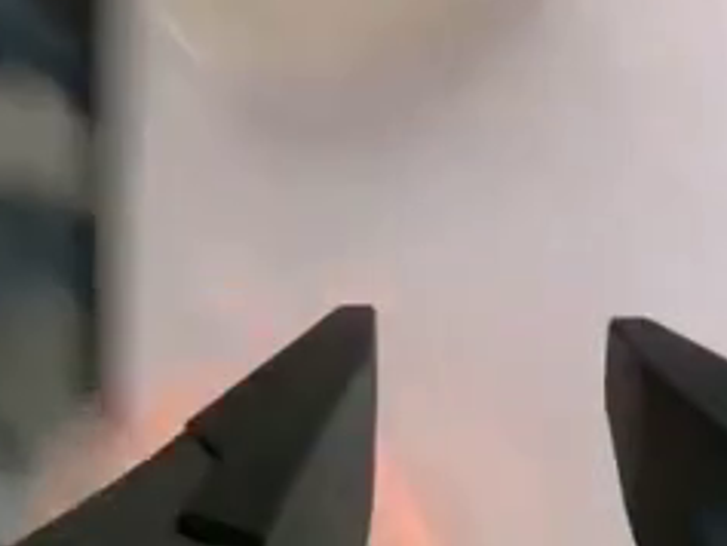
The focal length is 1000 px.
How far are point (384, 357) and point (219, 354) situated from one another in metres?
0.08

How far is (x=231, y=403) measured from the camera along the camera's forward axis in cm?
8.2

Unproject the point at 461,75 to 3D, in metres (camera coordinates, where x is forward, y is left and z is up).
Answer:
(0.399, -0.040, 0.081)

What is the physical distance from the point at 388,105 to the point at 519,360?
118 mm

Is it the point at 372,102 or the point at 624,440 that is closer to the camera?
the point at 624,440

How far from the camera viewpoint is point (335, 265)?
0.42 m

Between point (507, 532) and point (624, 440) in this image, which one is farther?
point (507, 532)

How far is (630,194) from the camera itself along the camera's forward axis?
37.0cm

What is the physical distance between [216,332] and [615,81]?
203mm

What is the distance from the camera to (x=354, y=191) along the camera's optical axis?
41.9cm

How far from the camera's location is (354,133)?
0.42 meters

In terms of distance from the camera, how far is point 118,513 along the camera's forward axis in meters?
0.07

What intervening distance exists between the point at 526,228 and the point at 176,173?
6.61 inches

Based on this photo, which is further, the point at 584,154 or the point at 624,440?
the point at 584,154

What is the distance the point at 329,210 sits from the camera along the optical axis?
0.42 metres

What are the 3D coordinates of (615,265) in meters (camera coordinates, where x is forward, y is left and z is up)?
(0.373, -0.095, 0.003)

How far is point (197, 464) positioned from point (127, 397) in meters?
0.41

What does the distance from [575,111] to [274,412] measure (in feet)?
1.05

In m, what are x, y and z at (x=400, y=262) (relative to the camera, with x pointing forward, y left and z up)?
(0.410, -0.016, 0.005)

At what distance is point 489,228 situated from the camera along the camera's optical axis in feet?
1.29

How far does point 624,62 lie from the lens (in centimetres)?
37.1
